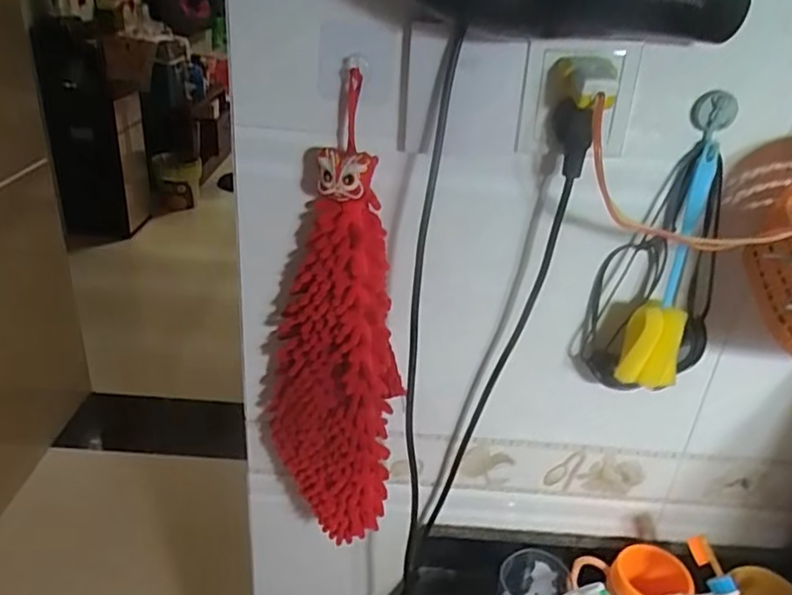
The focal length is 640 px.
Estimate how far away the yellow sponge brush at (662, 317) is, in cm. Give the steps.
Edges: (705, 143), (656, 388)
Physical span across the line of sight ~ 20.4 cm
Span in the image = sqrt((705 - 656)**2 + (388 - 143)**2) = 250 px
Depth = focal length * physical span / span in the image = 640 * 20.4 / 250 = 52.2 cm
